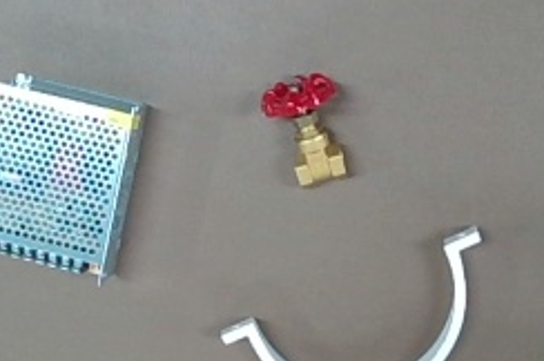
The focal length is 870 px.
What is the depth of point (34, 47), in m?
0.618
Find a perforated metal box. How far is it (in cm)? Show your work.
Position in the image: (61, 143)
Edge pixels: (36, 262), (72, 87)
Span in the image = √((72 - 36)² + (262 - 87)²) = 179 px
Physical span ≈ 12.7 cm
Distance = focal length × physical span / span in the image = 870 × 12.7 / 179 = 61.7 cm
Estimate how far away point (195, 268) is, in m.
0.640
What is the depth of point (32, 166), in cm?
60.3
